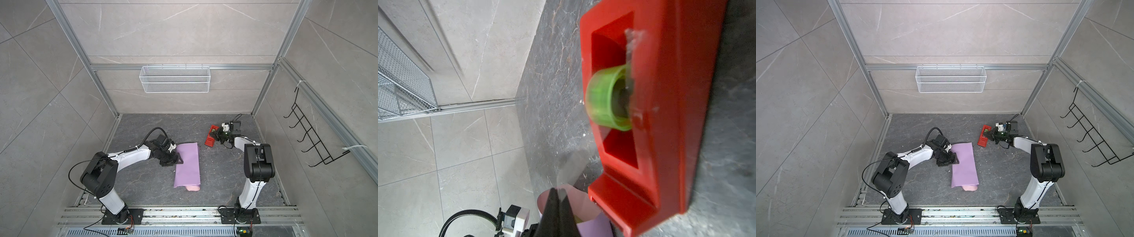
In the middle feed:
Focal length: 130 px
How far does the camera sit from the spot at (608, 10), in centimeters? ~7.5cm
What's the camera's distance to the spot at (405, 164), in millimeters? ~625mm
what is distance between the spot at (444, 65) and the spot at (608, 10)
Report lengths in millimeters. ~531mm
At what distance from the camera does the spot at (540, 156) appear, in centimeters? ~49.0cm
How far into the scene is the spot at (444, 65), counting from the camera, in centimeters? ~42.0cm
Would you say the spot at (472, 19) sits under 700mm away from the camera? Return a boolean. true
